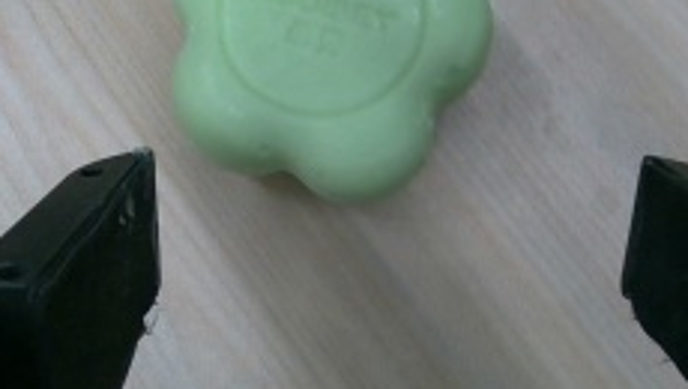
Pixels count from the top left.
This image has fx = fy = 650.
For the point at (393, 163) and the point at (608, 43), which is farther from the camera? Answer in a sentence.
Seen from the camera, of the point at (393, 163) and the point at (608, 43) the further one is the point at (608, 43).
Okay, the point at (477, 73) versus the point at (249, 369): which one's closer to the camera? Answer in a sentence.
In this photo, of the point at (477, 73) and the point at (249, 369), the one closer to the camera is the point at (477, 73).
From this vantage point, how far off is the soap located at (330, 52)? Answer in a sentence.
In camera coordinates, the soap located at (330, 52) has a depth of 11.7 centimeters.
Let me know the depth of the point at (557, 13). Answer in a sentence.
The point at (557, 13) has a depth from the camera of 15.4 centimeters.
